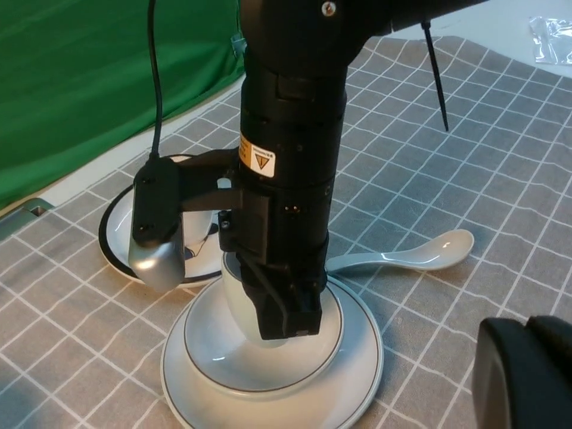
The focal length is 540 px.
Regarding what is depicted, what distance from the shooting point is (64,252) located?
1.889 ft

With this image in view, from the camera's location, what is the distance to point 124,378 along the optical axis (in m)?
0.46

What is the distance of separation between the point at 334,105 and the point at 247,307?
0.16m

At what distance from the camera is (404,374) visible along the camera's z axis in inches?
17.43

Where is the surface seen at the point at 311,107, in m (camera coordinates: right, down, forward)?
(0.013, -0.055, 0.275)

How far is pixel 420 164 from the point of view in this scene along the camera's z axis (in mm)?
662

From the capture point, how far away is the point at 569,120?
716mm

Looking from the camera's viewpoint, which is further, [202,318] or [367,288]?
[367,288]

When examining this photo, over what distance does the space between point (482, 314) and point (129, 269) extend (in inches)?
13.10

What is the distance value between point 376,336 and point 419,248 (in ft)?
0.43

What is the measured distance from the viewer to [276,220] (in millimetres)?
312

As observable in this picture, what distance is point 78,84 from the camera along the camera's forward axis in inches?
26.09

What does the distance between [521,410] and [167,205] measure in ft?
0.82

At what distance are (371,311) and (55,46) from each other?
0.46 meters

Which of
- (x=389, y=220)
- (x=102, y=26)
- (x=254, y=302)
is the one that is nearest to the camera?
(x=254, y=302)

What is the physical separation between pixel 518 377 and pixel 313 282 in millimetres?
243

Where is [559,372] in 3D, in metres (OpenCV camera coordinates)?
(0.047, 0.027, 0.091)

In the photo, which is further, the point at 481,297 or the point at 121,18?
the point at 121,18

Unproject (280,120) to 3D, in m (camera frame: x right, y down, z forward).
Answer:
(-0.003, -0.048, 0.278)

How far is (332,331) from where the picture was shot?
42.5cm

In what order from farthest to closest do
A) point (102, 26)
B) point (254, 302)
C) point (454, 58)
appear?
point (454, 58) > point (102, 26) > point (254, 302)

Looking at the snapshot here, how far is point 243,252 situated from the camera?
0.34 meters
